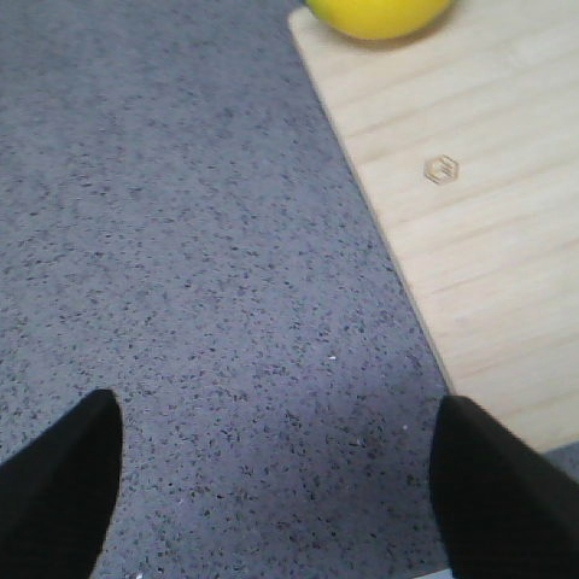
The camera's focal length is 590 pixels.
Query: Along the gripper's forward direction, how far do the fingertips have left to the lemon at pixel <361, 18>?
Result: The lemon at pixel <361, 18>: 9.6 in.
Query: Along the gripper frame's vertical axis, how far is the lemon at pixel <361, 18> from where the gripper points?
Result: Go 3.3 in up.
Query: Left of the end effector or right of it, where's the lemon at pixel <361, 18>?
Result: Right.
